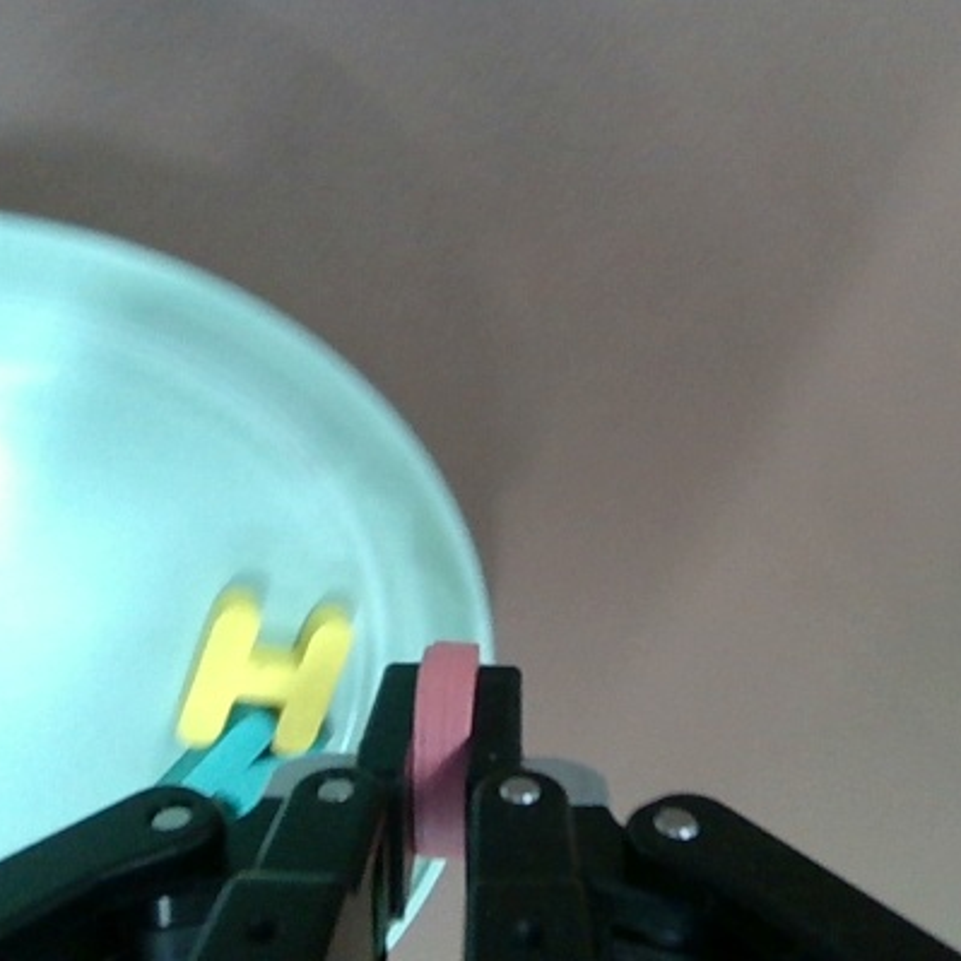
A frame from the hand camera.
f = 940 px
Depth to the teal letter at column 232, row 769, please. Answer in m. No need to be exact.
Approximately 0.19m.
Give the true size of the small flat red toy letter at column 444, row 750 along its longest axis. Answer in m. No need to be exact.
Approximately 0.03m.
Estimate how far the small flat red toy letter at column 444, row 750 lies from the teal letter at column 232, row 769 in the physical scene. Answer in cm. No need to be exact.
Approximately 9cm.
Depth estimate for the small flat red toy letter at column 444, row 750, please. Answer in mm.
Approximately 128mm.
